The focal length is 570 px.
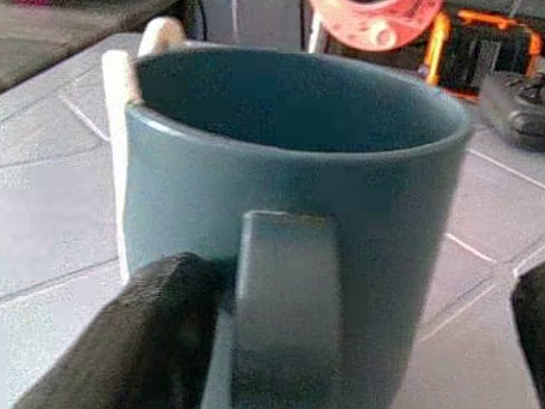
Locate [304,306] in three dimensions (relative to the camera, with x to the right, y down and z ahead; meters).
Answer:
(0.005, 0.014, 0.080)

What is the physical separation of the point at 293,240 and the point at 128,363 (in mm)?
35

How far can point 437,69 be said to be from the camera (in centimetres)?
47.4

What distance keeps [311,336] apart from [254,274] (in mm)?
13

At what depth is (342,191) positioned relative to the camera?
0.10 meters

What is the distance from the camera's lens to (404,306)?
0.12 m

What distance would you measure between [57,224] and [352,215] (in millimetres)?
177

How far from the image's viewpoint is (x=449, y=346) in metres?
0.19

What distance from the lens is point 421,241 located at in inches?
4.53

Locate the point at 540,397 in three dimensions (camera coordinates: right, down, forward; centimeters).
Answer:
(4.1, 2.9, 8.3)

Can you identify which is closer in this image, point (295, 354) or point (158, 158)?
point (295, 354)

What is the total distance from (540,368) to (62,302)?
0.16 meters

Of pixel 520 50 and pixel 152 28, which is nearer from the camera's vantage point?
pixel 152 28

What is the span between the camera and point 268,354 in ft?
0.24

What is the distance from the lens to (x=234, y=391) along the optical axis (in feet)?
0.25

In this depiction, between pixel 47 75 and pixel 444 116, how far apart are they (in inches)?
14.18

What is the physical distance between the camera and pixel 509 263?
9.87 inches

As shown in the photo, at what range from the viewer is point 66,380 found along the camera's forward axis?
2.52 inches

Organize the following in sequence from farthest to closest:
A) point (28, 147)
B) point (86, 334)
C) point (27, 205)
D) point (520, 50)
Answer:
point (520, 50) → point (28, 147) → point (27, 205) → point (86, 334)

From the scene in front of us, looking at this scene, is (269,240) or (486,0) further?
(486,0)

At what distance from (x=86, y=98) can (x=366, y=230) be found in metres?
0.33

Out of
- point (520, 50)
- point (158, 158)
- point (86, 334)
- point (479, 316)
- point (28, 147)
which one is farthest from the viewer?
point (520, 50)

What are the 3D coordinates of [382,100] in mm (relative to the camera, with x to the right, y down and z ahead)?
(32, -30, 168)
